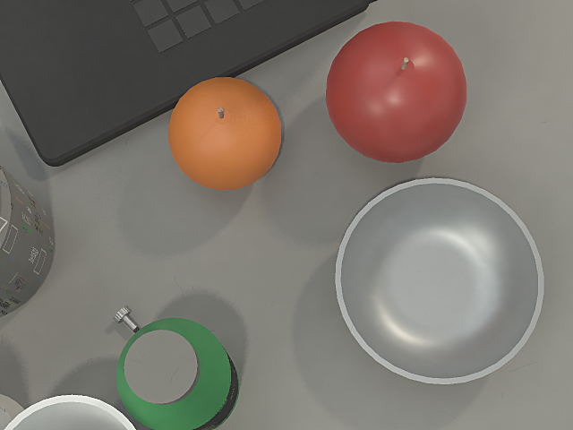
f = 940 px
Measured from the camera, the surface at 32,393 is 52.3 centimeters away.
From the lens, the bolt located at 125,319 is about 52.6 centimeters away.
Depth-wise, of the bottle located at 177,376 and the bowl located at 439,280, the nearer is the bottle.
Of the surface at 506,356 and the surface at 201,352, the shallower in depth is the surface at 201,352.
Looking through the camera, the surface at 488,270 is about 53.4 centimeters away.
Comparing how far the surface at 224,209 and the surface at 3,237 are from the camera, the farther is the surface at 224,209.
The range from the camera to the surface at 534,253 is 51.1 centimeters.
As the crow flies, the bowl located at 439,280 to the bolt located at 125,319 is 17.8 centimeters.
